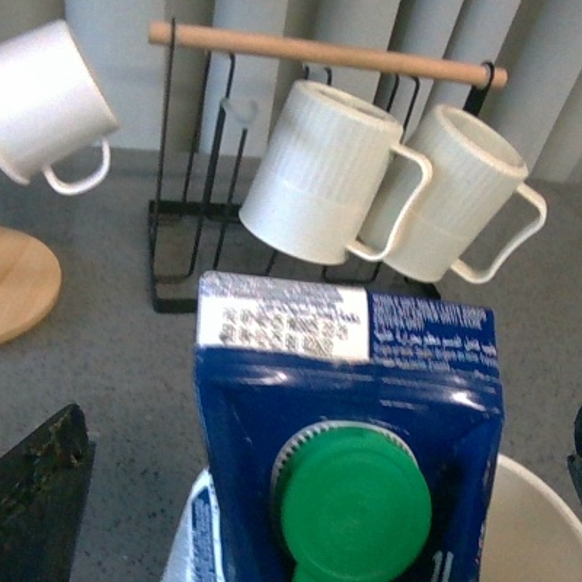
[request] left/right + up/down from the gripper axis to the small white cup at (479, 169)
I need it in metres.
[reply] 0.121 right, 0.043 down
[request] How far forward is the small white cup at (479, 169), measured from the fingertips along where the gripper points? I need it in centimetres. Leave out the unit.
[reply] 26.6
